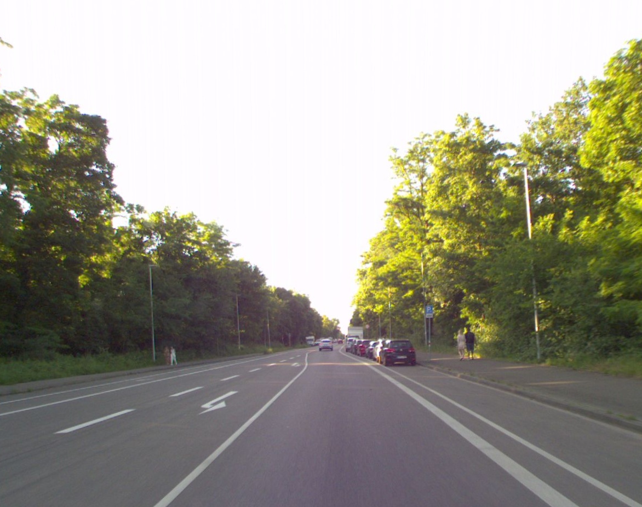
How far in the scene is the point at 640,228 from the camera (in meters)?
17.2

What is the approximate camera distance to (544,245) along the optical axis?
2207cm

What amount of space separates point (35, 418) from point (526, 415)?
1071 cm

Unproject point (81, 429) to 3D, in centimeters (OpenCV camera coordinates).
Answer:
(-438, 318, 943)

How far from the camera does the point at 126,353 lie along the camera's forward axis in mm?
44856

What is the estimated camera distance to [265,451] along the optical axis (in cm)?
693

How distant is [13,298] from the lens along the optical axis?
37070 mm

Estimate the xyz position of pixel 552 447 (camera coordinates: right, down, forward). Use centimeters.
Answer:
(318, 262, 691)

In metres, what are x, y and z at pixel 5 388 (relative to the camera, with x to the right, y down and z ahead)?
(-15.01, 6.38, 24.91)

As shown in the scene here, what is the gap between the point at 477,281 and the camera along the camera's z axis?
34560 millimetres

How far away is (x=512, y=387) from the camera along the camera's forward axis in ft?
46.5

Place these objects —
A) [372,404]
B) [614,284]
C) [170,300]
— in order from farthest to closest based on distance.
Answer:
[170,300] > [614,284] > [372,404]

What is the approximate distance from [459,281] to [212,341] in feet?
125

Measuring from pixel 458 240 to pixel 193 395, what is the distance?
25.4 metres

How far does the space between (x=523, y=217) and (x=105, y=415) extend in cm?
2383

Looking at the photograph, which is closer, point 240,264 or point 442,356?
point 442,356

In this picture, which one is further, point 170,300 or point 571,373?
point 170,300

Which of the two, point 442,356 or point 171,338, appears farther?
point 171,338

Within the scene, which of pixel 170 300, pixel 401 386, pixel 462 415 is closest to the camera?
pixel 462 415

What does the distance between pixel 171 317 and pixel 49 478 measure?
46.1 meters

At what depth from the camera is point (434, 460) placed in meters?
6.29

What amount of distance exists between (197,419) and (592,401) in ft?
26.5

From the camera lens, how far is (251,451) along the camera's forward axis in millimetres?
7016
